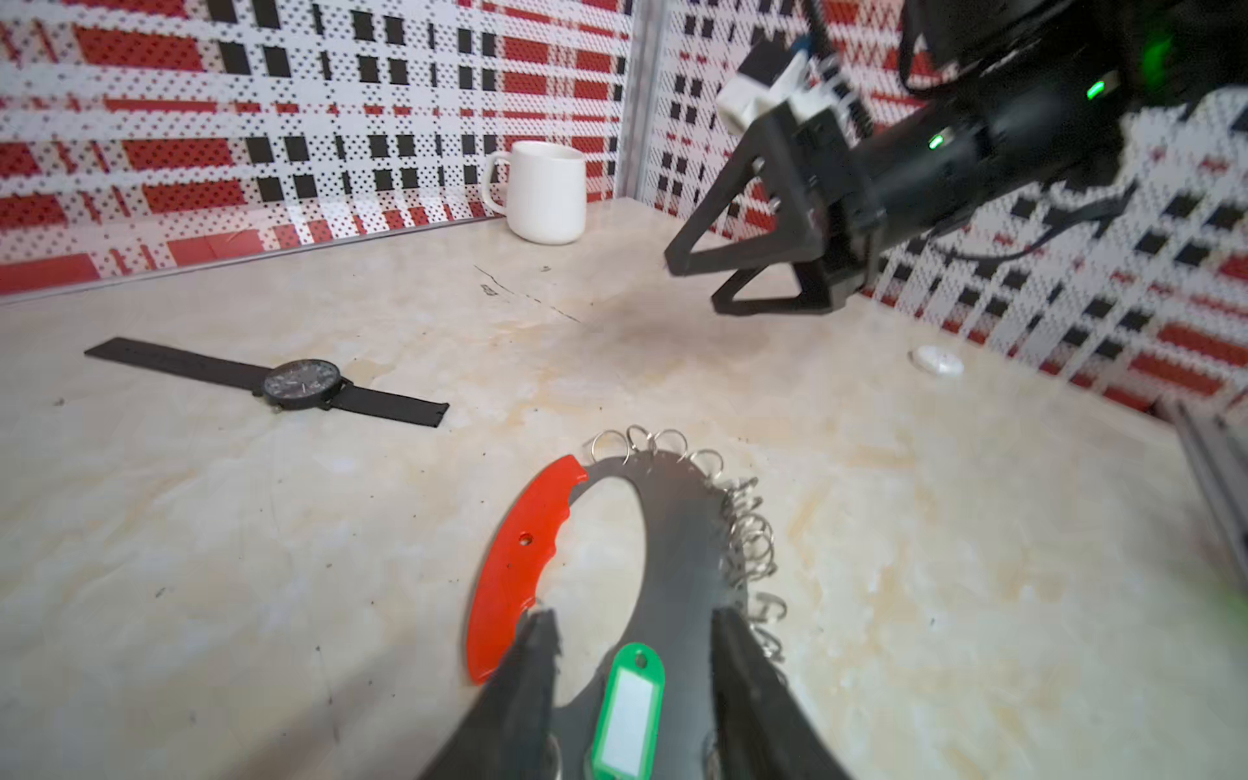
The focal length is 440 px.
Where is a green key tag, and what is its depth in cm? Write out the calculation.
Position in the image: (628, 709)
Edges: (602, 709), (660, 718)
Apparent size = √((660 − 602)² + (718 − 709)²) = 59 px
Physical size ≈ 2.3 cm
Depth = focal length × physical size ÷ apparent size = 440 × 2.3 ÷ 59 = 17.2 cm
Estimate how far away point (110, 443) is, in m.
0.225
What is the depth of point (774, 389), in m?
0.366
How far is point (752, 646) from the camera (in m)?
0.081
